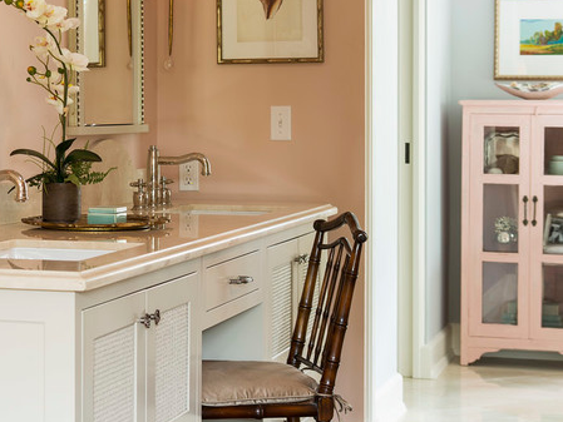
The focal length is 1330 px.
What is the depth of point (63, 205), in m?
3.51
